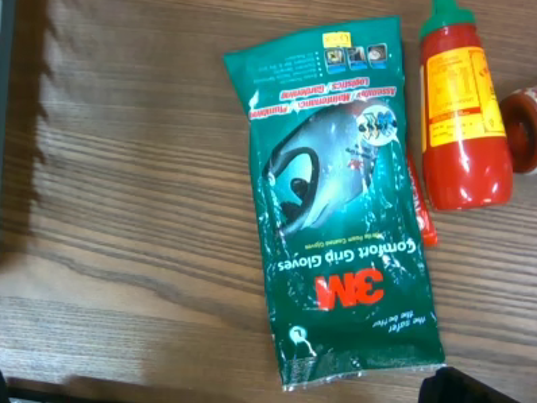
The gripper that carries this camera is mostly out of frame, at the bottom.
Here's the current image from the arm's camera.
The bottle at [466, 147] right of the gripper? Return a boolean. true
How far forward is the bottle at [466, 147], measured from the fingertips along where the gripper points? 24.7 centimeters
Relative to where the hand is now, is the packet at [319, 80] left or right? right
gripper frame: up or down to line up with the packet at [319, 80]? up
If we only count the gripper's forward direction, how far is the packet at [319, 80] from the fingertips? 28.8 centimeters
